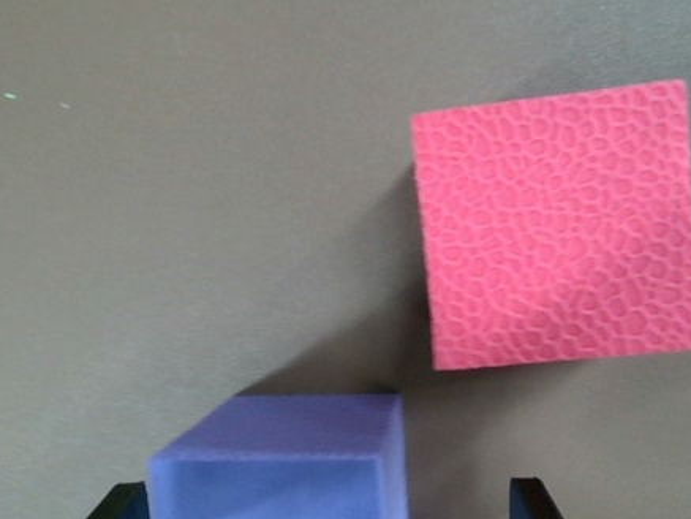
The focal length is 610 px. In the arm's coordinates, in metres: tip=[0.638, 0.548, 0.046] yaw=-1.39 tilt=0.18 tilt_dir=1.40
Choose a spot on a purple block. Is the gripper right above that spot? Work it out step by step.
Purple block: at (280, 511)
Going straight down, the gripper lands at: (330, 491)
Offset right in the picture ≈ -0.008 m
Offset up in the picture ≈ 0.001 m
Picture right, in the arm's axes = (cos(yaw), sin(yaw)) = (cos(-1.39), sin(-1.39)) = (0.180, -0.984)
Picture up, in the arm's axes = (-sin(yaw), cos(yaw)) = (0.984, 0.180)
Move = offset right × picture right + offset up × picture up = -0.008 × (0.180, -0.984) + 0.001 × (0.984, 0.180) = (0.000, 0.008) m
Target = tip + move = (0.638, 0.548) + (0.000, 0.008) = (0.638, 0.556) m
Distance to move = √(0.000² + 0.008²) = 0.008 m
Lined up (within 0.02 m)? 0.008 < 0.02, so yes
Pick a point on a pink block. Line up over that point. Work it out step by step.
Pink block: at (562, 246)
Going straight down, the gripper lands at: (330, 491)
Offset right in the picture ≈ 0.058 m
Offset up in the picture ≈ 0.066 m
Picture right, in the arm's axes = (cos(yaw), sin(yaw)) = (cos(-1.39), sin(-1.39)) = (0.180, -0.984)
Picture up, in the arm's axes = (-sin(yaw), cos(yaw)) = (0.984, 0.180)
Move = offset right × picture right + offset up × picture up = 0.058 × (0.180, -0.984) + 0.066 × (0.984, 0.180) = (0.075, -0.045) m
Target = tip + move = (0.638, 0.548) + (0.075, -0.045) = (0.713, 0.503) m
Distance to move = √(0.075² + (-0.045)²) = 0.087 m
Lined up to begin with (within 0.02 m)? 0.087 ≥ 0.02, so no
